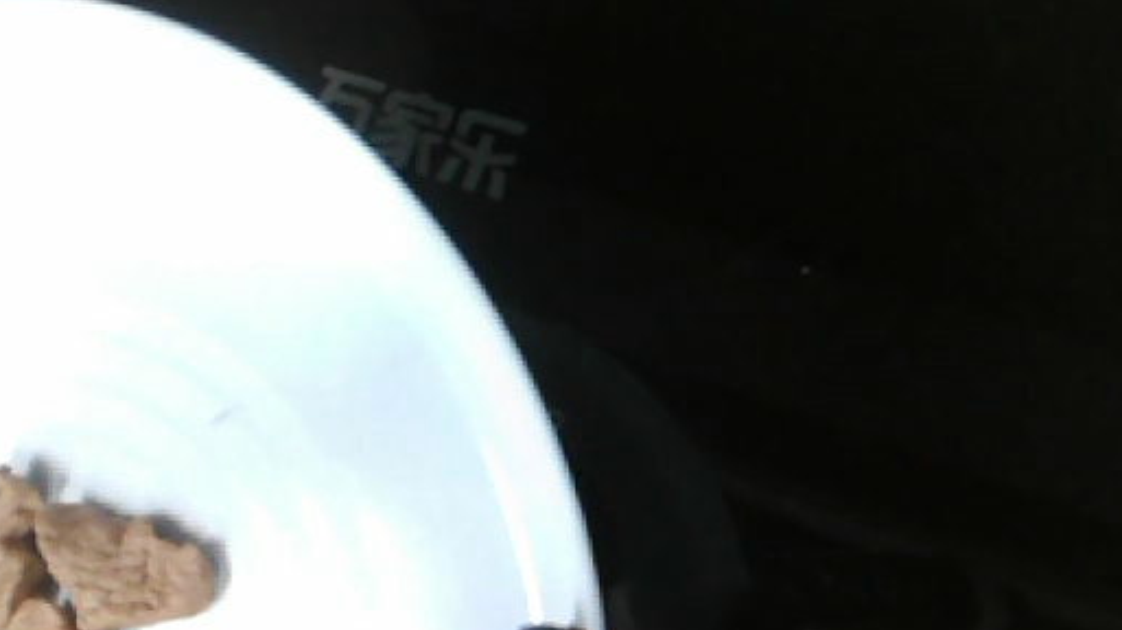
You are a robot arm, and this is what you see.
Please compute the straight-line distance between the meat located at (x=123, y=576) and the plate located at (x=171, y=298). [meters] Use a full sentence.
The estimated distance from the plate located at (x=171, y=298) to the meat located at (x=123, y=576) is 0.038 m.
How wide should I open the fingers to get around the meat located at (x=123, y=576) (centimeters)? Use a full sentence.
The meat located at (x=123, y=576) is roughly 1.5 cm across.
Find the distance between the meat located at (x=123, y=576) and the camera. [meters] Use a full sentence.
The range from the camera to the meat located at (x=123, y=576) is 0.146 m.
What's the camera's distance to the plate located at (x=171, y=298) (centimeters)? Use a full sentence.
The z-distance from the camera to the plate located at (x=171, y=298) is 14.3 cm.
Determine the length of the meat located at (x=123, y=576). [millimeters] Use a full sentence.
The length of the meat located at (x=123, y=576) is about 22 mm.
